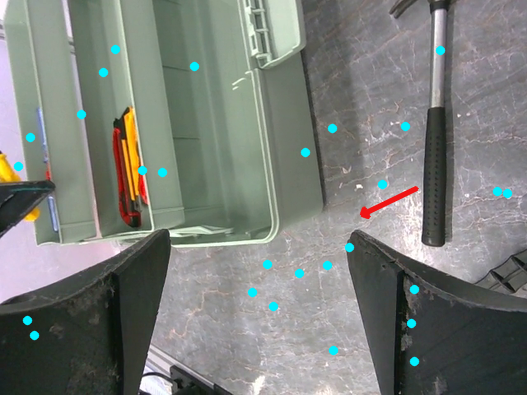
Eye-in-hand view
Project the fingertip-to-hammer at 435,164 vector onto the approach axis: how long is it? Approximately 124 millimetres
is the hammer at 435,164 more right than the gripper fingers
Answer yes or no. Yes
